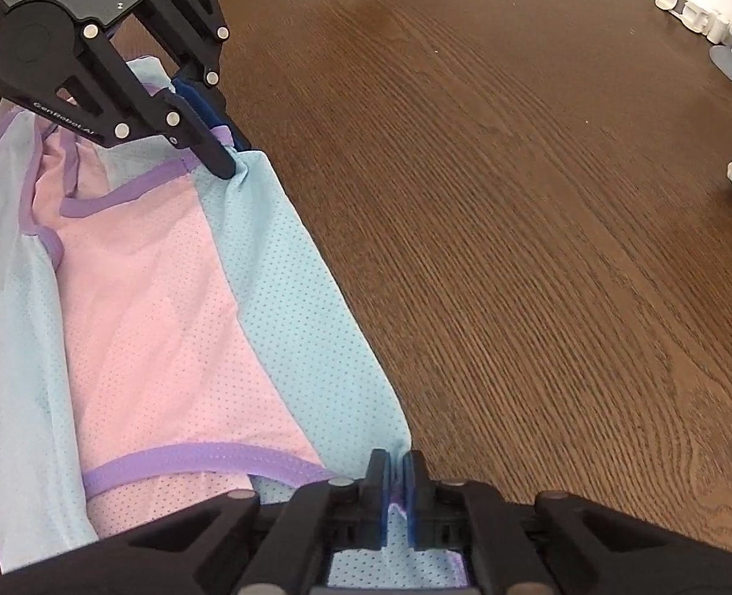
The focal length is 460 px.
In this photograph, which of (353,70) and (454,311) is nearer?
(454,311)

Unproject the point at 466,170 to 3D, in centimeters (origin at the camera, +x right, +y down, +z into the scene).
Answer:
(5.1, -6.7, 22.9)

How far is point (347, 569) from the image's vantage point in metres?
0.140

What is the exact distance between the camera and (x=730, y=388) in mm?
163

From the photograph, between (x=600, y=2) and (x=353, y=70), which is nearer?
(x=353, y=70)

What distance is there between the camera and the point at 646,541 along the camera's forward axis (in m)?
0.058

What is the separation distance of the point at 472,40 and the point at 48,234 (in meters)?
0.305

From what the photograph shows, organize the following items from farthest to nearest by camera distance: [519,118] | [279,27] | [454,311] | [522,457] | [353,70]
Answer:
[279,27]
[353,70]
[519,118]
[454,311]
[522,457]

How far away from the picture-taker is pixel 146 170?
24.5 cm

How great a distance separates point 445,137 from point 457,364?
131mm

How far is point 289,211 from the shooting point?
21.2 centimetres

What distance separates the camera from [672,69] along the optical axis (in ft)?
0.917

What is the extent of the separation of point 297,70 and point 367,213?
0.459 ft

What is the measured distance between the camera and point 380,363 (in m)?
0.184

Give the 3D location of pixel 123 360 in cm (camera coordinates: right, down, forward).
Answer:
(-11.3, 2.6, 19.0)

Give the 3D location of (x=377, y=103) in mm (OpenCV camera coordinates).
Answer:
(5, -117, 259)

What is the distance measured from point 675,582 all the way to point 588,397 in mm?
136

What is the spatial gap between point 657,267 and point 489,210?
91 millimetres

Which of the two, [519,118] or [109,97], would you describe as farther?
[519,118]

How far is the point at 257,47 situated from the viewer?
1.003 ft

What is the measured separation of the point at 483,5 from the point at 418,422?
0.340 metres

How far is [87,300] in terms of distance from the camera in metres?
0.208

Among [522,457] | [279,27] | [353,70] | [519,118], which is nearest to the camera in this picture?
[522,457]
